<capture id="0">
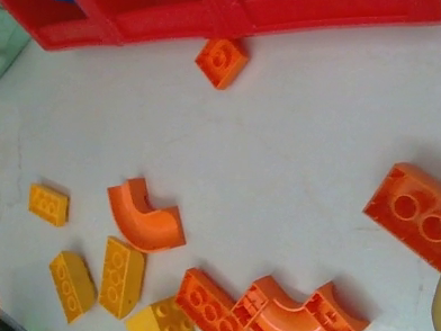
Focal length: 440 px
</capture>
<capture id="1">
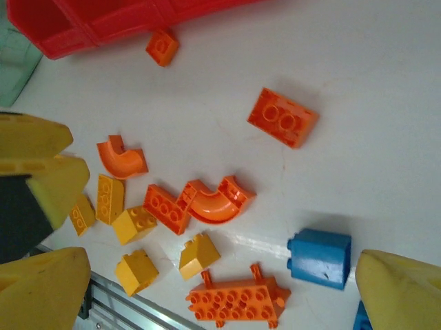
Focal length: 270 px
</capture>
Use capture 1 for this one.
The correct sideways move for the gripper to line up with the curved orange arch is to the left.
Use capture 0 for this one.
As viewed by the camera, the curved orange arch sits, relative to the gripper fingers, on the left.
